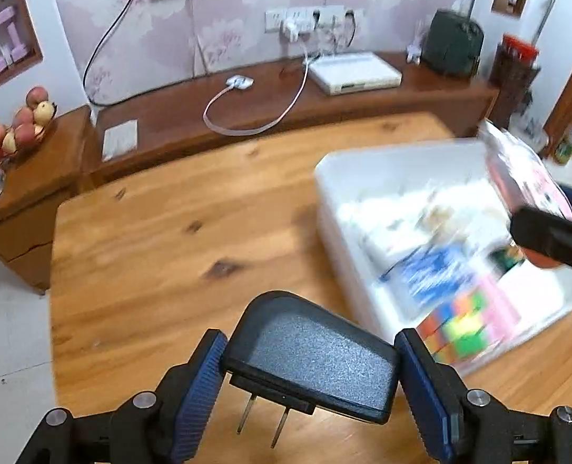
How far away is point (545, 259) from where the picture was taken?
0.105 m

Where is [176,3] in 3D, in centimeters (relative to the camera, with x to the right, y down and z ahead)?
(-39.4, -80.0, 88.1)

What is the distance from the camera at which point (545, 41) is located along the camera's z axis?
42.73 inches

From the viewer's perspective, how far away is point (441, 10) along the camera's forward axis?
42.54 inches

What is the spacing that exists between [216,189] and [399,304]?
0.874 ft

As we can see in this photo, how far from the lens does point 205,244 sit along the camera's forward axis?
36.6 centimetres

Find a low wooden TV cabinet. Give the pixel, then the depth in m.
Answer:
(255, 111), 0.997 m

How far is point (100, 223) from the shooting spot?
38.7 cm

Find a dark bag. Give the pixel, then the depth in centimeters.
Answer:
(453, 42), 108.5 centimeters

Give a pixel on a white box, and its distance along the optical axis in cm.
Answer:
[355, 74], 107.7 cm

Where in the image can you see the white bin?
[334, 174]

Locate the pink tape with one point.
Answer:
(529, 179)

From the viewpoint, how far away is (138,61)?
1004mm

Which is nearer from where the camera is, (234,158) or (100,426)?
(100,426)

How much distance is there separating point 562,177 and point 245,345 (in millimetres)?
2130

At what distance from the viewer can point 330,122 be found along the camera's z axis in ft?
3.512

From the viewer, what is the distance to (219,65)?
1.155 meters

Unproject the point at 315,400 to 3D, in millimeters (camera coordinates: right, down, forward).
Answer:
(8, 49, 86)

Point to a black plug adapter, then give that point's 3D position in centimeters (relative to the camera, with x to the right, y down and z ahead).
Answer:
[313,353], at (0.8, 3.7, 9.3)

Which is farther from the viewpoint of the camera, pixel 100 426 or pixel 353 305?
pixel 353 305

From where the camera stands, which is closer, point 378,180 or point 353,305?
point 353,305

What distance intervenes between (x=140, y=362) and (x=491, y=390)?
36.5 cm

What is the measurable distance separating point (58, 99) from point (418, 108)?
4.463 ft
